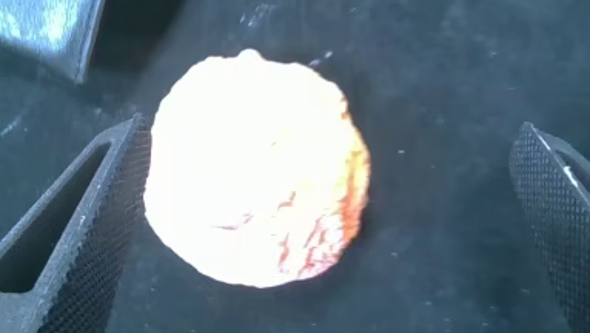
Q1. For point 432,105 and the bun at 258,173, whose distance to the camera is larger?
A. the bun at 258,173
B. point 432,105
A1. B

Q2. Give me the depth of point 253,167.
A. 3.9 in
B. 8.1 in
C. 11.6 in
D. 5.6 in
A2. D

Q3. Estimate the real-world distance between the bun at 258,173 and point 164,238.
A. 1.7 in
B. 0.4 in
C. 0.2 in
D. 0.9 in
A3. A

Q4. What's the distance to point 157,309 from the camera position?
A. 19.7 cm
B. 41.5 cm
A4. A

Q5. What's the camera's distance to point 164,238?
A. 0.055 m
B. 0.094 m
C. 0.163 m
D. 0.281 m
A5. C

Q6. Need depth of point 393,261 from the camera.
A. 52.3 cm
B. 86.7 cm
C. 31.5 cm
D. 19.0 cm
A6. D

